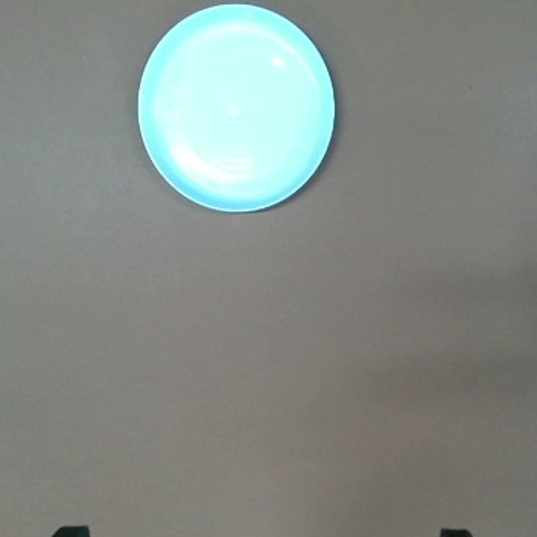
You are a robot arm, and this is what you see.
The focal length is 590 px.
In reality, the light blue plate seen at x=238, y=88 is 18.3 centimeters wide.
